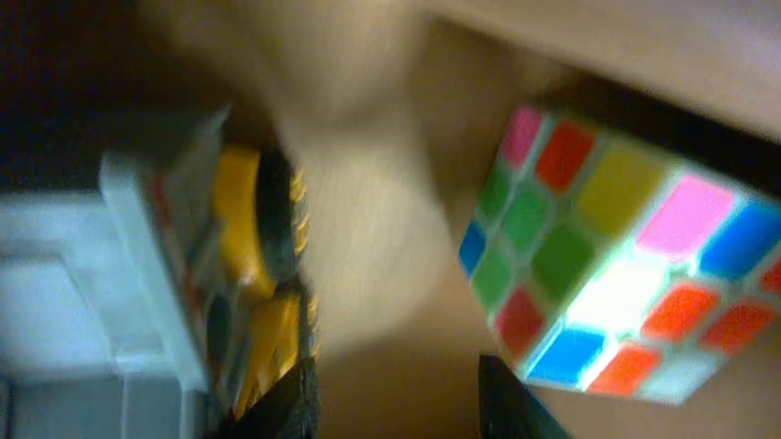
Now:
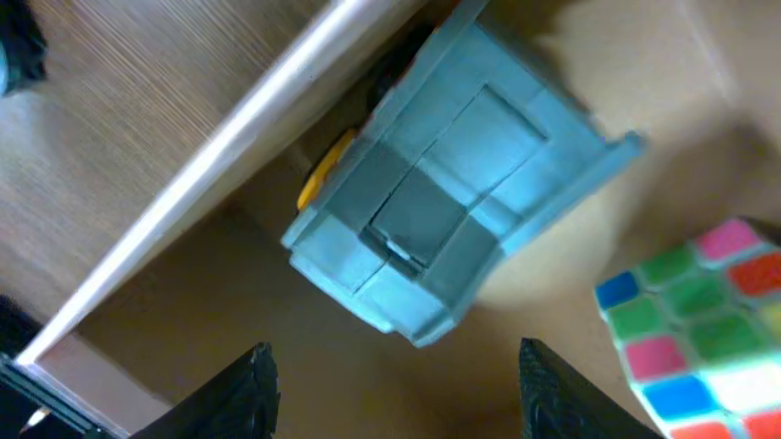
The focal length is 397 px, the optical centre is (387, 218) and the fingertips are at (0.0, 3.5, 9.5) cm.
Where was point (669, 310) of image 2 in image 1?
[511, 251]
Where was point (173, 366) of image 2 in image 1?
out of view
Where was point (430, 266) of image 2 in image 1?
out of view
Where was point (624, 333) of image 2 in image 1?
[491, 302]
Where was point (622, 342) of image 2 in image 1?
[492, 314]
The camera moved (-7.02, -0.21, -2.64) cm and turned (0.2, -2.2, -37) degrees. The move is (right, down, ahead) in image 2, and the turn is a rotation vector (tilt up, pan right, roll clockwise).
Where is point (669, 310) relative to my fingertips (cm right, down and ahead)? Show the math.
In image 1: (511, 251)
Lens distortion: small
With the camera's turn undone = (511, 251) rotated by (-0.2, 2.2, 37) degrees = (481, 326)
Disparity in x = 481 − 669 = -188 px
Pixels from centre = 481 − 387 = 94 px
Depth = (focal length × move right − pixels from centre × move ahead) / disparity = (397 × (-7.02) − 94 × (-2.64)) / (-188) = (-2786.94 − (-248.16)) / (-188) = -2538.78 / (-188) = 13.5 cm
Right of the camera = (x − centre x) × depth / focal length = (669 − 387) × 13.5 / 397 = 9.6 cm
Down from the camera = (y − centre y) × depth / focal length = (310 − 218) × 13.5 / 397 = 3.1 cm
From the fingertips = (right, down, depth) − fingertips = (9.6, 3.1, 13.5) − (0.0, 3.5, 9.5) = (9.6, -0.4, 4.0) cm
Is that point where the fingertips would close? no
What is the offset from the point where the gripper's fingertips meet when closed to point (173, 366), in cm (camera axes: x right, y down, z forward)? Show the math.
In image 1: out of view, so can't triangulate
Estimated depth ≈ 13.4 cm
Right of the camera = (x − centre x) × depth / focal length = (173 − 387) × 13.4 / 397 = -7.2 cm
Down from the camera = (y − centre y) × depth / focal length = (366 − 218) × 13.4 / 397 = 5.0 cm
From the fingertips = (right, down, depth) − fingertips = (-7.2, 5.0, 13.4) − (0.0, 3.5, 9.5) = (-7.2, 1.5, 3.9) cm
Is that point where the fingertips would close? no
